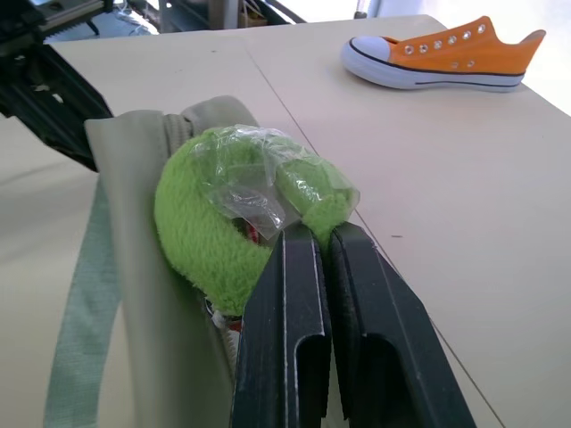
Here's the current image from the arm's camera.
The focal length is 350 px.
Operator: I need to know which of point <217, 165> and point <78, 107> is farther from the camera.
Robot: point <78, 107>
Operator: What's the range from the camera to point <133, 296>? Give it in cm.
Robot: around 10 centimeters
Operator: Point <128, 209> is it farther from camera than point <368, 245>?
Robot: yes
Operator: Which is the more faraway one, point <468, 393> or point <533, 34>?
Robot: point <533, 34>
